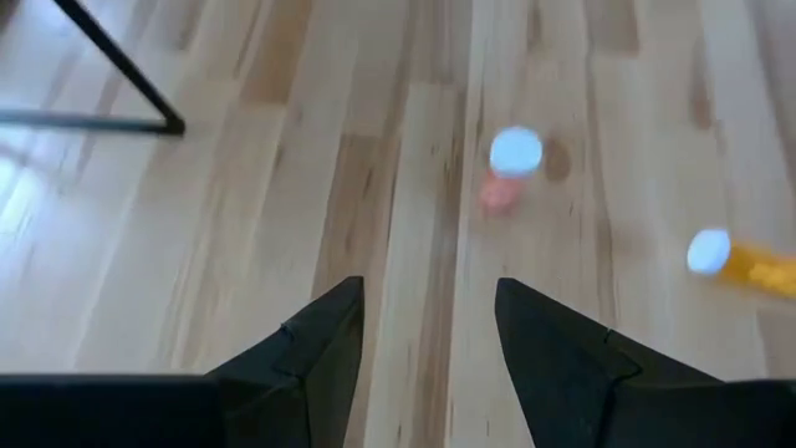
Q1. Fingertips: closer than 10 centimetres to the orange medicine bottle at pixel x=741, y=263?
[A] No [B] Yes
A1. [A] No

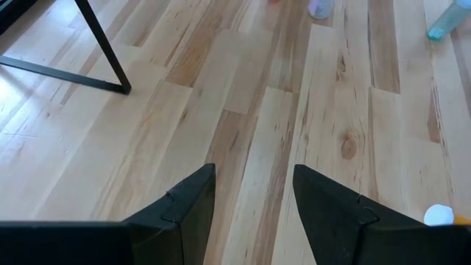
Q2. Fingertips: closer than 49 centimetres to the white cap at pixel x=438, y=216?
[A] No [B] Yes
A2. [B] Yes

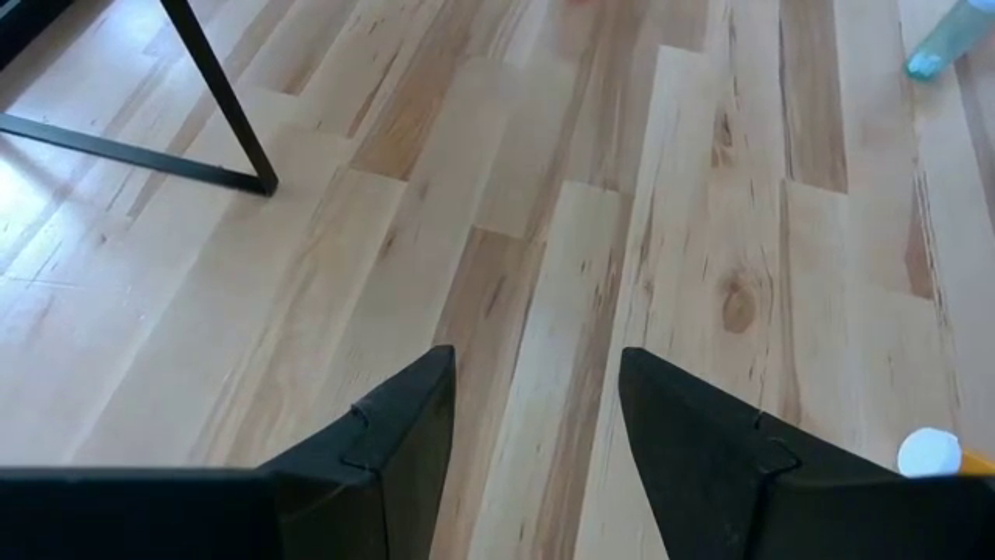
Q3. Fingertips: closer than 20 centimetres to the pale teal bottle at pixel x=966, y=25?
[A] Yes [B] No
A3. [B] No

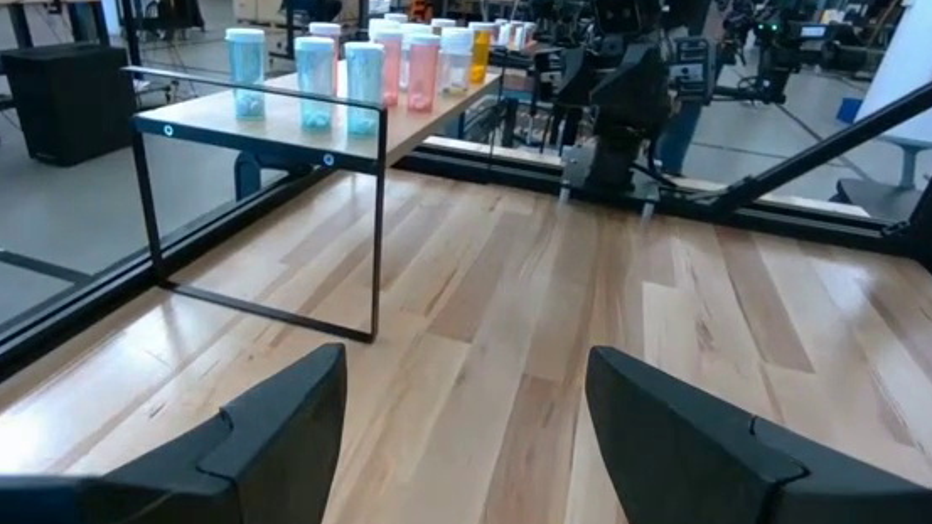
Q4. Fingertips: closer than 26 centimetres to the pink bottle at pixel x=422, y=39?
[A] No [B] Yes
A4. [A] No

